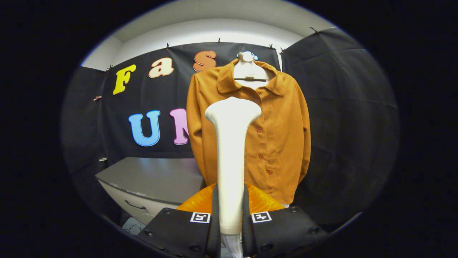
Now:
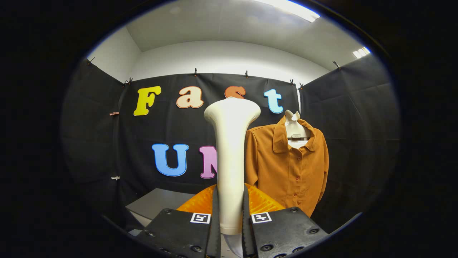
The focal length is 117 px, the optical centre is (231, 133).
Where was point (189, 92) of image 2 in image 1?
[160, 63]
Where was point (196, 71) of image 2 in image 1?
[168, 45]
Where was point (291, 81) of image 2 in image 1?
[270, 45]
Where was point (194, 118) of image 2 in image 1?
[164, 84]
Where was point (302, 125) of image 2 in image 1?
[262, 67]
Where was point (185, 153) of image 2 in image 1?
[158, 119]
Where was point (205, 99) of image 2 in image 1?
[175, 66]
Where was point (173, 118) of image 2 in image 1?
[146, 89]
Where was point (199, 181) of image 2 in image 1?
[173, 148]
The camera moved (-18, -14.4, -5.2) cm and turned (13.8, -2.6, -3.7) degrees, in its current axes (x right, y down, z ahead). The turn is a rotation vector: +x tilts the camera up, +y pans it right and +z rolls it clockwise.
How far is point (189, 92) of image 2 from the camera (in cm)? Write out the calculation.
Match in image 1: (160, 63)
Lens distortion: too large to triangulate
Depth: about 96.9 cm
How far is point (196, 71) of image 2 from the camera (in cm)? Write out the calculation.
Match in image 1: (168, 45)
Lens distortion: too large to triangulate
Depth: about 102.0 cm
